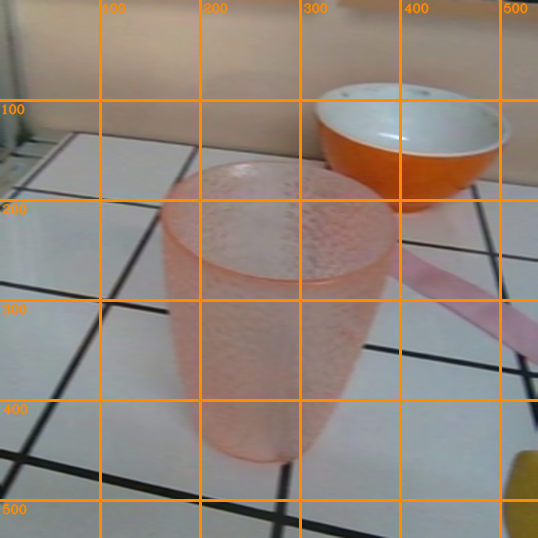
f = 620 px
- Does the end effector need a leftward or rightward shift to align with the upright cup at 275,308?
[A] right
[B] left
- A
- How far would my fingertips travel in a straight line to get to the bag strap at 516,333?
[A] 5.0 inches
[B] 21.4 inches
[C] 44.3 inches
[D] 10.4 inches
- D
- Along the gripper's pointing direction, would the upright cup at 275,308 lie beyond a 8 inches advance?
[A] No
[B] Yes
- A
